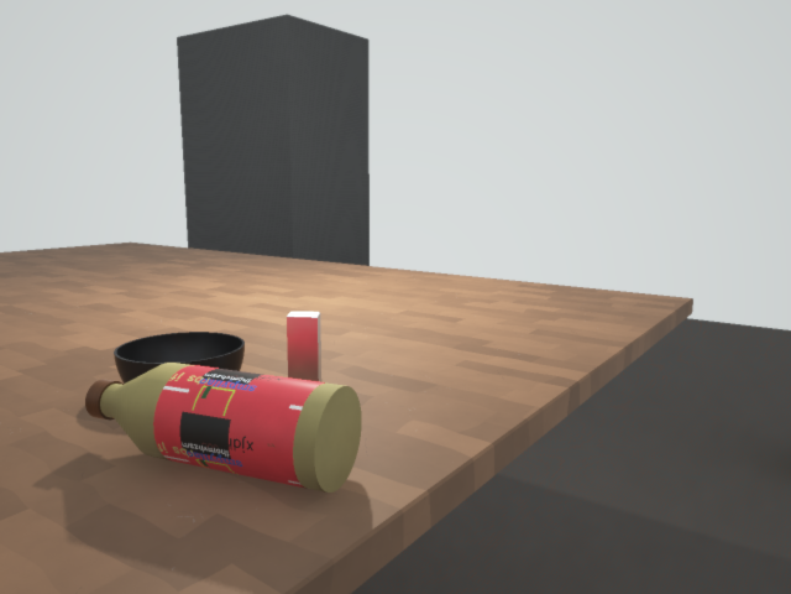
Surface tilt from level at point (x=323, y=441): 90°
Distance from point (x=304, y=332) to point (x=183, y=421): 0.169 m
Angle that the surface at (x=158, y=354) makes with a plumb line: 16°
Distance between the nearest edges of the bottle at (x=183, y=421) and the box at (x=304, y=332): 0.093 m
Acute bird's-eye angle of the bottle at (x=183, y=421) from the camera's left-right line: 22°
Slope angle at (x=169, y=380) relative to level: 29°
